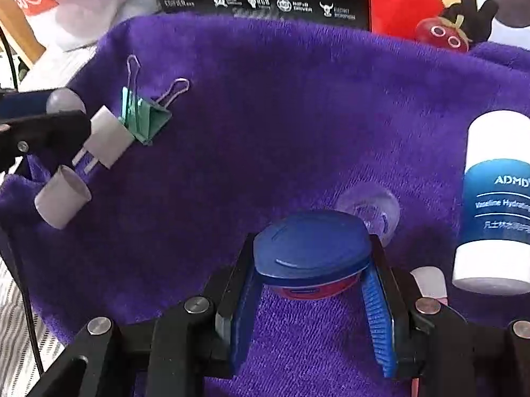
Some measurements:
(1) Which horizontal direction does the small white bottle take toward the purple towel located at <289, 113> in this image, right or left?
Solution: Left
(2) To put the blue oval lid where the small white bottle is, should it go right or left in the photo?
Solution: Right
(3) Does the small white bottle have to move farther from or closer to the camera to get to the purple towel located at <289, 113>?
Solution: Farther
